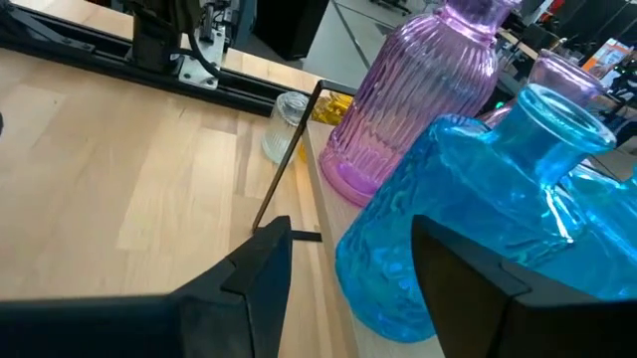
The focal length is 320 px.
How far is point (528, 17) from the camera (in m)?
3.134
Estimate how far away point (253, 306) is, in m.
0.063
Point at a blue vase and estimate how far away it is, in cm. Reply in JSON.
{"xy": [476, 177], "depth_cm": 10.7}
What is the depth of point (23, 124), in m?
0.314
